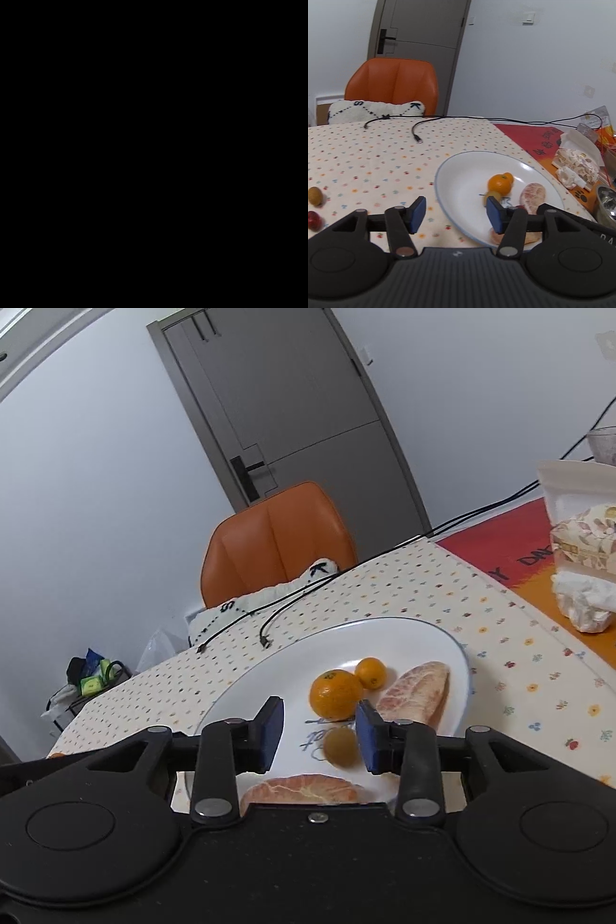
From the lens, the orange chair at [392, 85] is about 79 centimeters away.
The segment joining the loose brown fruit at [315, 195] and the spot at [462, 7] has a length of 190 centimeters.
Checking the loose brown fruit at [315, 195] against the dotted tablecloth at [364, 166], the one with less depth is the loose brown fruit.
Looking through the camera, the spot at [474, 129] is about 51 centimeters away.
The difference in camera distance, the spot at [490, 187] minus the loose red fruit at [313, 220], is 13 centimeters.
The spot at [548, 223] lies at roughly 8 centimeters from the camera.
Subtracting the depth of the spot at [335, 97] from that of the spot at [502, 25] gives -17 centimeters.
